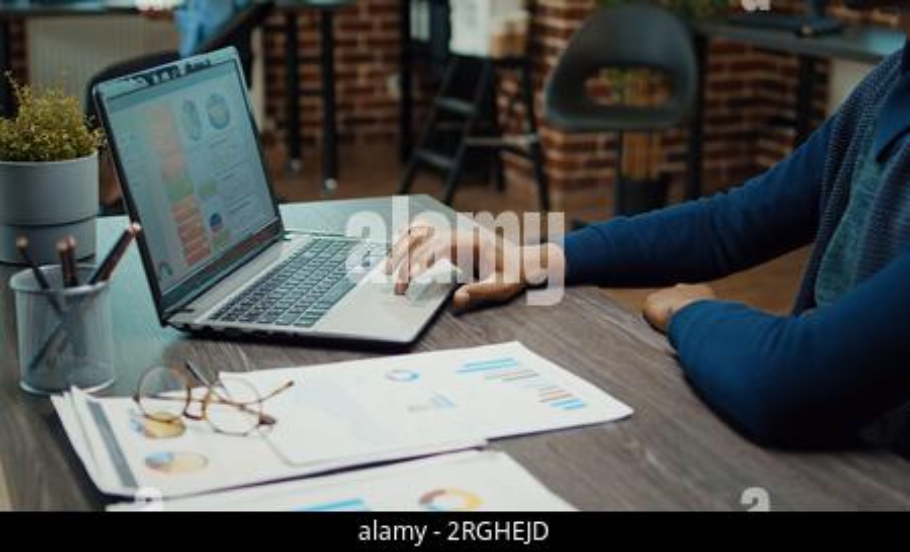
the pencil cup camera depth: 1.86 m.
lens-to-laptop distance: 2.20 m.
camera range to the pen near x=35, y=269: 1.86 m.
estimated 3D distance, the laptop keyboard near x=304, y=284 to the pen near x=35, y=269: 0.37 m.
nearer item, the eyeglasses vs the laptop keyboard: The eyeglasses.
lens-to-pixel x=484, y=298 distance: 2.13 m.
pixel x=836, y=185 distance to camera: 2.14 m.
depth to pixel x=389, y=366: 1.94 m.
